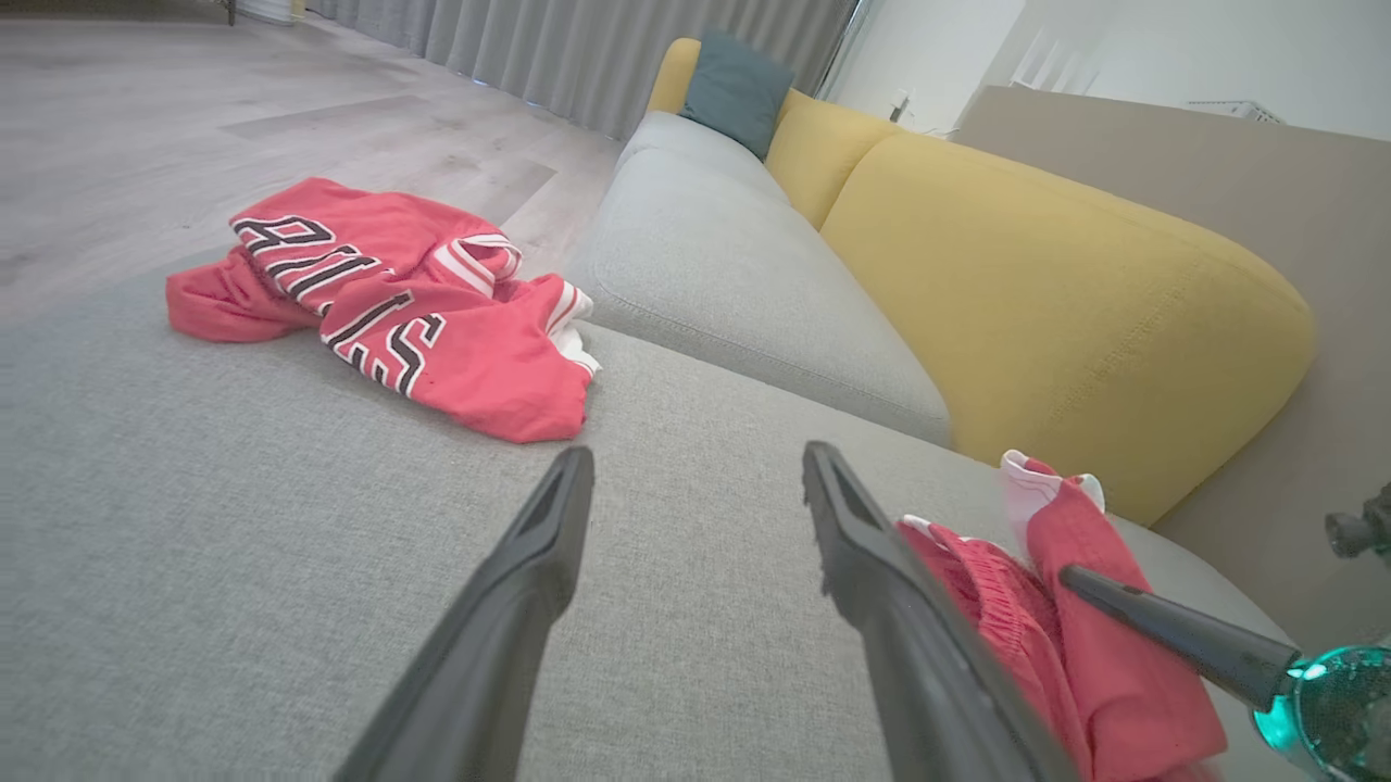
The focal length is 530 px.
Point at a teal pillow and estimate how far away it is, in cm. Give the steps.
Position in the image: (741, 83)
Endpoints: (694, 70), (776, 115)
Span in the image = sqrt((776 - 694)**2 + (115 - 70)**2) = 94 px
Real span ~ 43.7 cm
Distance from the camera = focal length * real span / span in the image = 530 * 43.7 / 94 = 246.4 cm
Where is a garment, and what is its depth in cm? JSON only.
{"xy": [374, 267], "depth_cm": 28.6}
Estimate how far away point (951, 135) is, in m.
1.70
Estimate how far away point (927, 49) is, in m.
2.04
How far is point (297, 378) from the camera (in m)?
0.26
